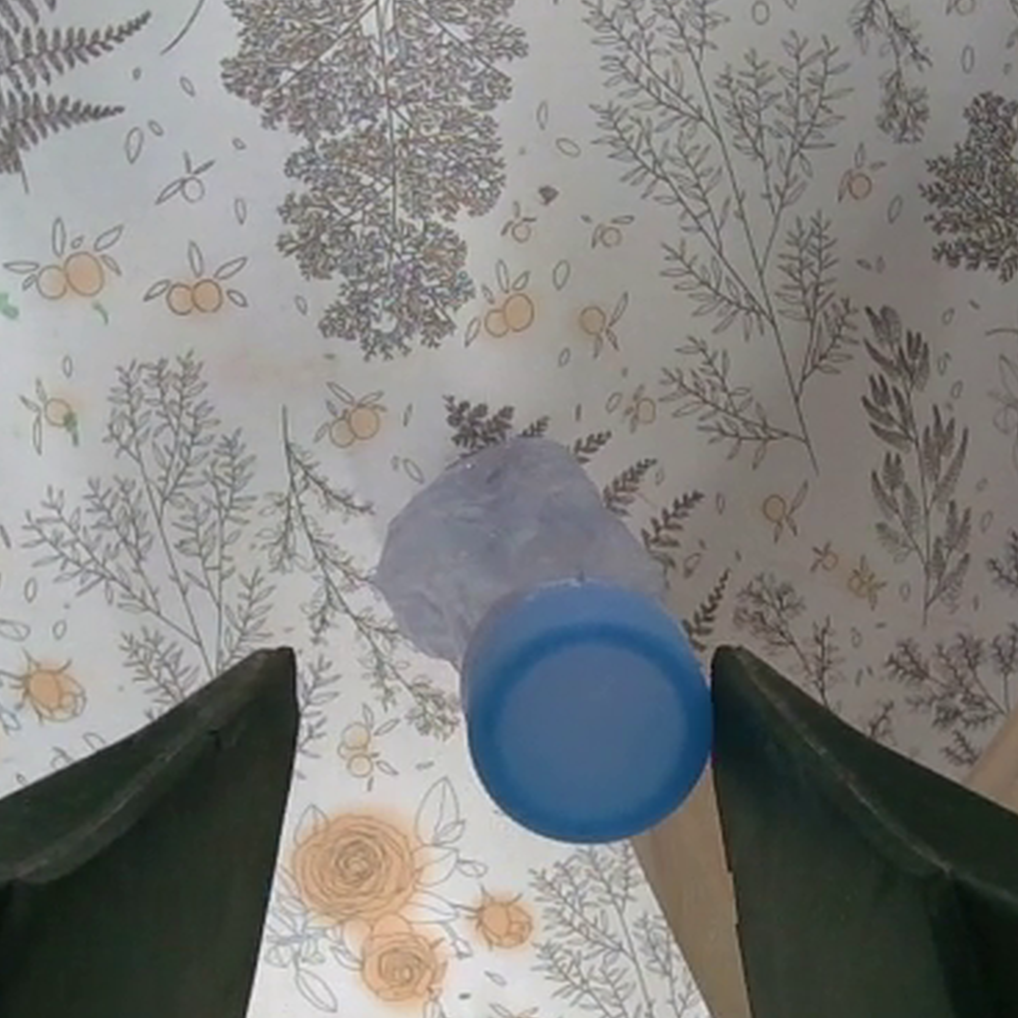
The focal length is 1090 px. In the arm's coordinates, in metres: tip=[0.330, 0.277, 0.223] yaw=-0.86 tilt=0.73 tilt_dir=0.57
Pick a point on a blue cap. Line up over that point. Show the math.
Blue cap: at (587, 717)
Going straight down, the gripper lands at: (502, 677)
Error right in the picture ≈ 0.010 m
Error up in the picture ≈ -0.002 m
Picture right, in the arm's axes = (cos(yaw), sin(yaw)) = (cos(-0.86), sin(-0.86)) = (0.652, -0.758)
Picture up, in the arm's axes = (-sin(yaw), cos(yaw)) = (0.758, 0.652)
Move = error right × picture right + error up × picture up = 0.010 × (0.652, -0.758) + (-0.002) × (0.758, 0.652) = (0.005, -0.009) m
Goal = tip + move = (0.330, 0.277) + (0.005, -0.009) = (0.335, 0.268) m
Length of the move = √(0.005² + (-0.009)²) = 0.010 m
Lined up already (within 0.02 m)? 0.010 < 0.02, so yes
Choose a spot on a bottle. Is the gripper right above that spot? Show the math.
Bottle: at (576, 656)
Going straight down, the gripper lands at: (502, 677)
Error right in the picture ≈ 0.009 m
Error up in the picture ≈ 0.006 m
Picture right, in the arm's axes = (cos(yaw), sin(yaw)) = (cos(-0.86), sin(-0.86)) = (0.652, -0.758)
Picture up, in the arm's axes = (-sin(yaw), cos(yaw)) = (0.758, 0.652)
Move = error right × picture right + error up × picture up = 0.009 × (0.652, -0.758) + 0.006 × (0.758, 0.652) = (0.010, -0.003) m
Goal = tip + move = (0.330, 0.277) + (0.010, -0.003) = (0.340, 0.274) m
Length of the move = √(0.010² + (-0.003)²) = 0.010 m
Lined up (within 0.02 m)? 0.010 < 0.02, so yes
